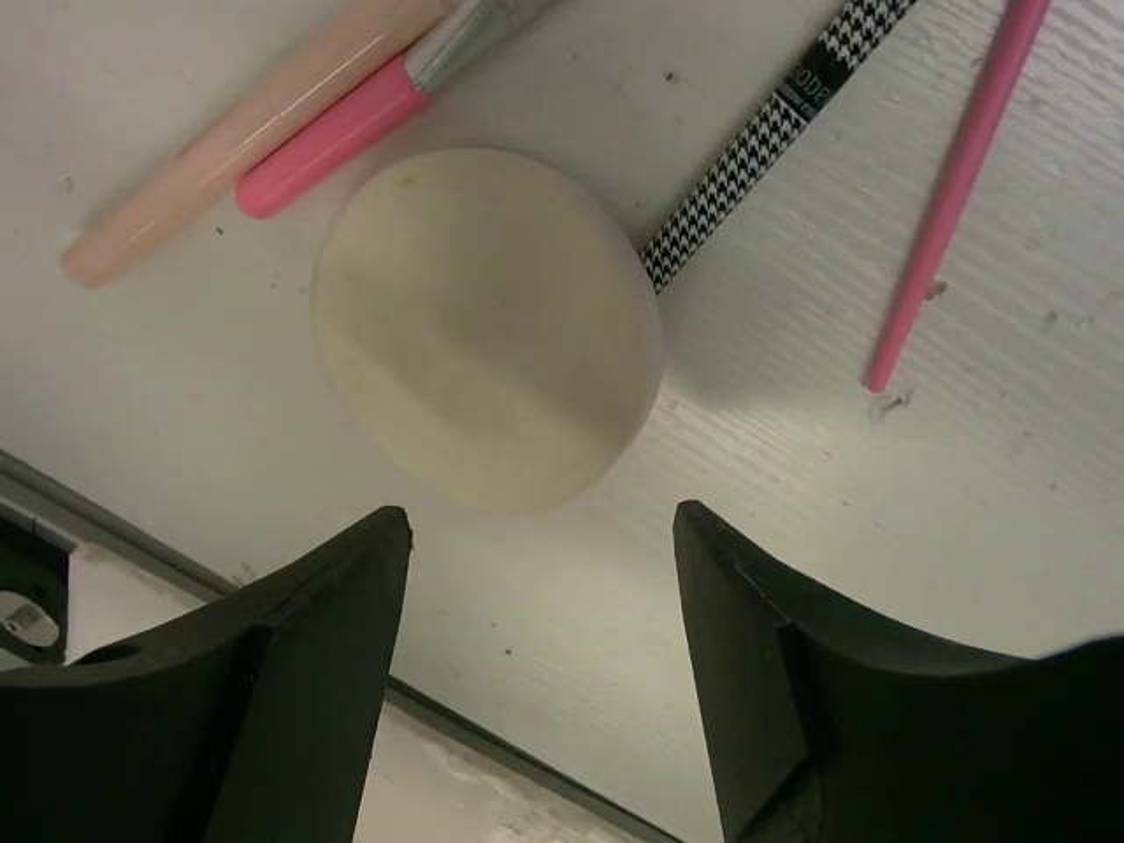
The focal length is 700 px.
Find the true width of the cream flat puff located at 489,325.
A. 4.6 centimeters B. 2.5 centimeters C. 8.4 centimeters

C

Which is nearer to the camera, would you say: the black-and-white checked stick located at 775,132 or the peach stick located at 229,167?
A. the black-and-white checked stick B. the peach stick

A

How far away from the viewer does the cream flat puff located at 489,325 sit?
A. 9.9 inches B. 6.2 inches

B

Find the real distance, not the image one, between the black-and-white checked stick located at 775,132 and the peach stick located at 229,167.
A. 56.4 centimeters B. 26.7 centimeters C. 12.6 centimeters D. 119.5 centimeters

C

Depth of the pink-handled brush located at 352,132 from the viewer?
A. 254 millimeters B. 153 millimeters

B

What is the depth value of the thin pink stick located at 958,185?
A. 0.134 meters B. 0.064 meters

A

